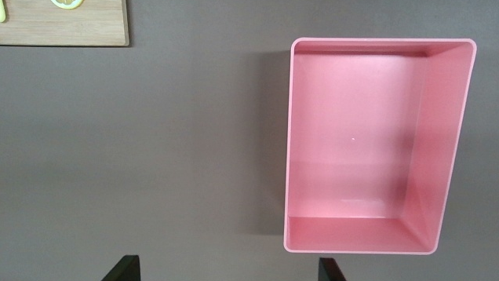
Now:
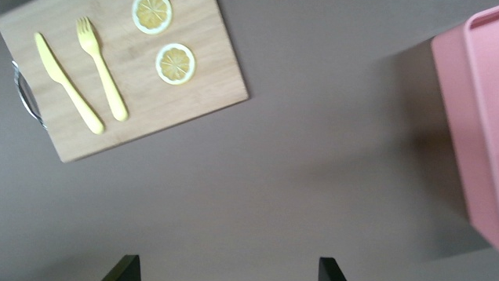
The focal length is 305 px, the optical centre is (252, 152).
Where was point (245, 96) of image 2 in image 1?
[124, 43]
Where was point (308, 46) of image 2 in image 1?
[192, 18]
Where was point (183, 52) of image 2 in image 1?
out of view
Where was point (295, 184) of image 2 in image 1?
[151, 136]
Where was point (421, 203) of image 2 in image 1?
[250, 185]
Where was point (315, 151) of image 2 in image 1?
[175, 113]
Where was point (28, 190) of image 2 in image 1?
out of view
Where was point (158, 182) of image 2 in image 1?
[26, 94]
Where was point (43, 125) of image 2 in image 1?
out of view
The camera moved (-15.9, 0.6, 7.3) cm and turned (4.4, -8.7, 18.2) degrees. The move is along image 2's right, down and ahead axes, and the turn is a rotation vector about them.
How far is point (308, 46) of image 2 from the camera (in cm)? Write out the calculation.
Match in image 1: (192, 18)
Lens distortion: small
With the camera's turn undone = (192, 18) rotated by (-4.4, 8.7, -18.2) degrees = (206, 65)
Parallax in x = 206 - 308 = -102 px
Pixels from centre = 206 - 252 = -46 px
Depth = (focal length * move right - pixels from centre * move ahead) / parallax = (305 * (-15.9) - (-46) * 7.3) / (-102) = (-4849.5 - (-335.8)) / (-102) = -4513.7 / (-102) = 44.3 cm
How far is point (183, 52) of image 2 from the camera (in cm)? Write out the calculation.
Match in image 1: out of view, so can't triangulate
Depth by eye ~ 44.2 cm
